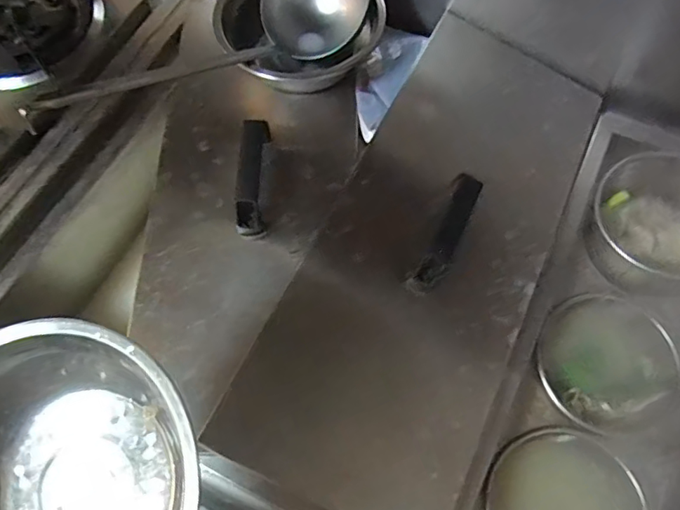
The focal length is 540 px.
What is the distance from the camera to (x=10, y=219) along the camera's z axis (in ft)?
2.043

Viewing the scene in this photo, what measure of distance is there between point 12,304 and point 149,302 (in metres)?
0.181

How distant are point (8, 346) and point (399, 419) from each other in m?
0.322

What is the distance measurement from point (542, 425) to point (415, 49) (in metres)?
0.464

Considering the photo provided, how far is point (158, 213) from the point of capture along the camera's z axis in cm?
58.7

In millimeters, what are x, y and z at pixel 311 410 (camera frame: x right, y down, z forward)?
(-26, 143, 488)

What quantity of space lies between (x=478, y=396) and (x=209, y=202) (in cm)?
34.3

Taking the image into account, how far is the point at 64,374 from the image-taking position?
1.099ft

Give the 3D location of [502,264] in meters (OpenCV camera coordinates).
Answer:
(0.173, 0.011, 0.573)

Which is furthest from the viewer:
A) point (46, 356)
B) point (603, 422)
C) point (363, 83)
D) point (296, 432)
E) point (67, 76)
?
point (67, 76)

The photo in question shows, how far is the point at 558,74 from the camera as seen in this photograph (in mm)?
673

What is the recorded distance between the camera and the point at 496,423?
50.0cm

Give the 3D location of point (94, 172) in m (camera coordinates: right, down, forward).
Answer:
(-0.298, -0.100, 0.654)

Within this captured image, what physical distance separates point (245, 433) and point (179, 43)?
49.7 centimetres

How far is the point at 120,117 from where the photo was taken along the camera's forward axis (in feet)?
2.194

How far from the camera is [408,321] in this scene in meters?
0.519

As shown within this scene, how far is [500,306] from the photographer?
0.538 m

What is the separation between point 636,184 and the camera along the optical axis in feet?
2.115

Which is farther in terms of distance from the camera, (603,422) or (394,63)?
(394,63)

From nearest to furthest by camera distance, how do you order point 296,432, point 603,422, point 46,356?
point 46,356
point 296,432
point 603,422

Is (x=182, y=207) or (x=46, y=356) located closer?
(x=46, y=356)

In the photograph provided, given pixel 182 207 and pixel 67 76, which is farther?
pixel 67 76

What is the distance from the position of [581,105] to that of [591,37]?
77 millimetres
